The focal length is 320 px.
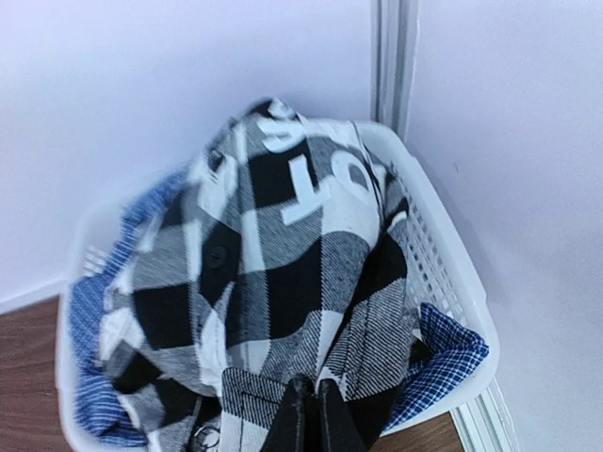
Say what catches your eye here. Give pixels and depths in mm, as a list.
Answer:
- black-and-white checked shirt (274, 273): 176 mm
- white plastic basket (438, 259): 236 mm

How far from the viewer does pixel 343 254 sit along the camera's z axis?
0.176m

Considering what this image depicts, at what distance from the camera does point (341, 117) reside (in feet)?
1.058

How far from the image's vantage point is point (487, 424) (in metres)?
0.233

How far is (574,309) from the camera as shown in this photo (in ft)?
0.507

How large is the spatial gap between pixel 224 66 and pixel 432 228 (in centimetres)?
21.7

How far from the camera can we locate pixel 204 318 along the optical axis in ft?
0.572

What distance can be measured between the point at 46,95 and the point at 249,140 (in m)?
0.193

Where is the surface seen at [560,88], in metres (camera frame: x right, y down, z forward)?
(0.139, -0.074, 0.125)

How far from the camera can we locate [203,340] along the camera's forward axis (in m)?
0.170

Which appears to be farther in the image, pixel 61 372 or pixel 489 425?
pixel 489 425

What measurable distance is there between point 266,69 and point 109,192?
0.209 metres

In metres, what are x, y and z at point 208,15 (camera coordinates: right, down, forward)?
(-0.075, -0.160, 0.202)

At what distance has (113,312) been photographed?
21.1cm

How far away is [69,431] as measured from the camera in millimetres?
170

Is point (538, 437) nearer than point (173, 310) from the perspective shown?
No

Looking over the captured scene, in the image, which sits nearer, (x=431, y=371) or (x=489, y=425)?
(x=431, y=371)

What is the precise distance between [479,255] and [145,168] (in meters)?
0.333
